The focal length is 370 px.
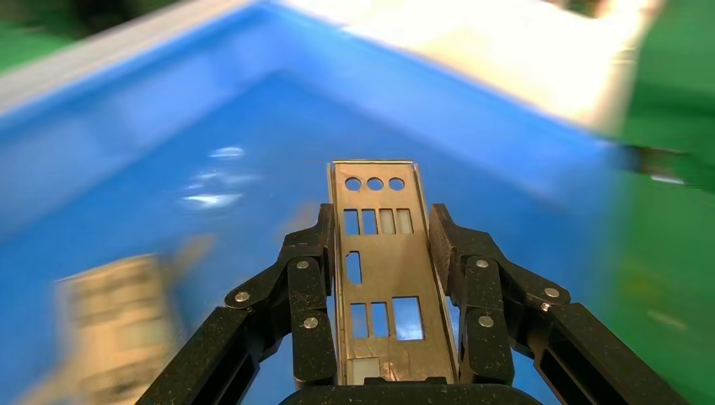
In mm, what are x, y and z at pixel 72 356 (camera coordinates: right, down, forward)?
(-161, 84, 204)

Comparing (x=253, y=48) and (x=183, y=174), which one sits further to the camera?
(x=253, y=48)

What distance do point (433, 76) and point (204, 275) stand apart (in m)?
0.23

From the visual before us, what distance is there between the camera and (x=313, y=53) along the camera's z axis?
1.176ft

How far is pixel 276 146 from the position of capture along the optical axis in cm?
33.2

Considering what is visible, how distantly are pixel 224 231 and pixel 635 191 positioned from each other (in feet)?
2.44

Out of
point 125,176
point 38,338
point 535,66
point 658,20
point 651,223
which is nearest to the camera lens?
point 38,338

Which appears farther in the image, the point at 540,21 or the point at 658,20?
the point at 658,20

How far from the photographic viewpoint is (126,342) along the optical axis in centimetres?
19.9

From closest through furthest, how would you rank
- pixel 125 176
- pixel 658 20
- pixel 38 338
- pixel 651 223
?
1. pixel 38 338
2. pixel 125 176
3. pixel 651 223
4. pixel 658 20

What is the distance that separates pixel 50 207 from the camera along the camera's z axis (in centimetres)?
26.6

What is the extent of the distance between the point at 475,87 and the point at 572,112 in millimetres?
174

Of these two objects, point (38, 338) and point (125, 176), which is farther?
point (125, 176)

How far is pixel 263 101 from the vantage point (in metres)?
0.37

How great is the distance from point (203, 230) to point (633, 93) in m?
1.21

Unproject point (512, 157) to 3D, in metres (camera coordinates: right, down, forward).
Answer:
(0.131, -0.042, 0.311)

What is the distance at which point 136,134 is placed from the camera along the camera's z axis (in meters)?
0.30

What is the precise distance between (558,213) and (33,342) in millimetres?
368

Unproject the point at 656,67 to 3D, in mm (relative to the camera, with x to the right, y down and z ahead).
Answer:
(838, -394, 1022)

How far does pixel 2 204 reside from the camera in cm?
24.6

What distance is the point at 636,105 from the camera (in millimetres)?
1039

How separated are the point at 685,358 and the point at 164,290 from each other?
2.102ft

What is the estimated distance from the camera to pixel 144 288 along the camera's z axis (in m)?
0.22
